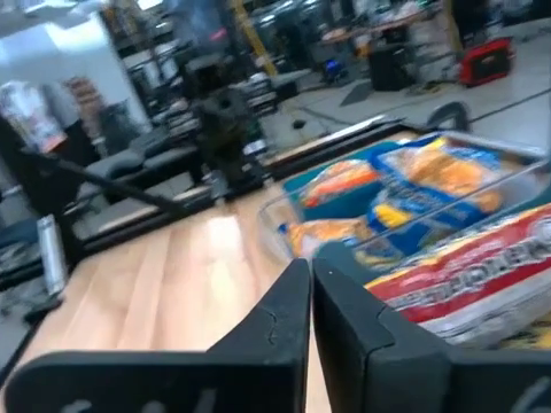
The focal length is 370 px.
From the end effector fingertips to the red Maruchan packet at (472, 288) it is 114 mm.
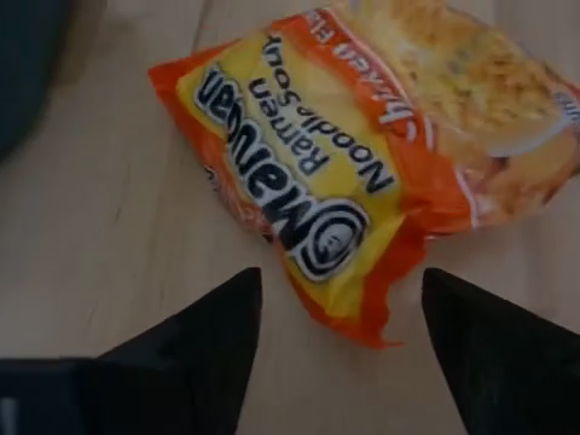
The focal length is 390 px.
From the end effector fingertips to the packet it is 46 mm.
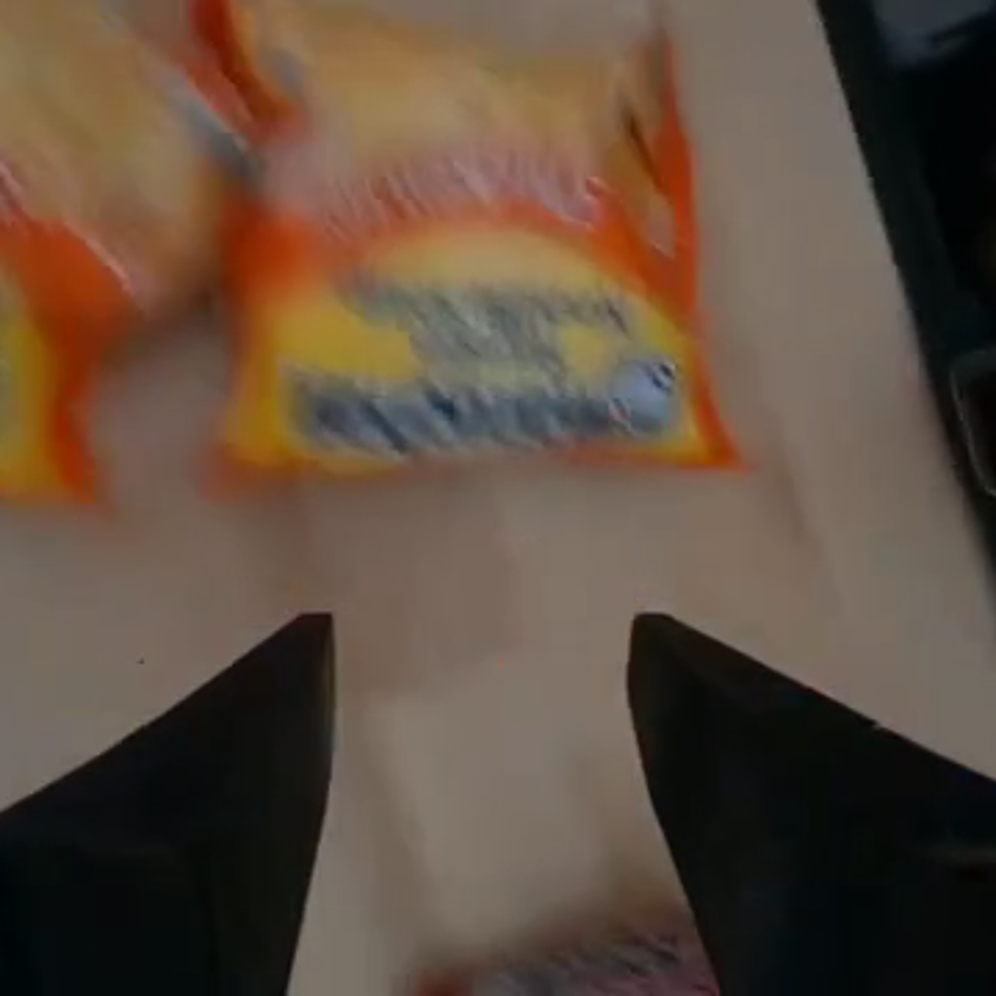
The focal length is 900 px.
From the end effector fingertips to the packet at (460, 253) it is 109 mm.
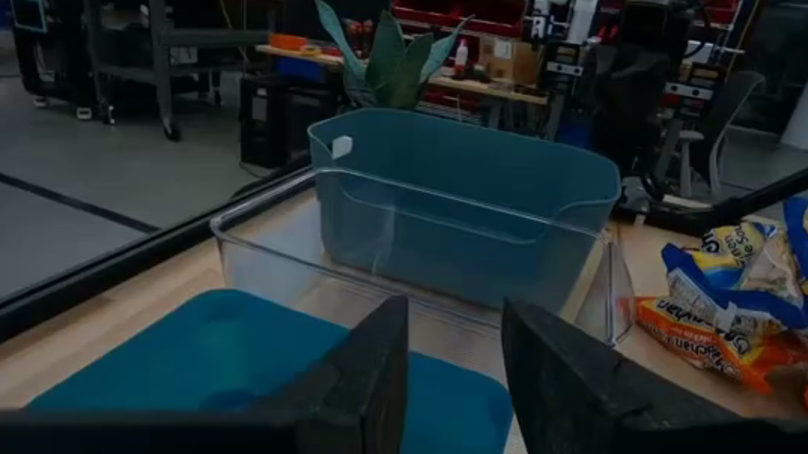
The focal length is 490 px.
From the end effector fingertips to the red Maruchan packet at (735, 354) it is 344 mm.
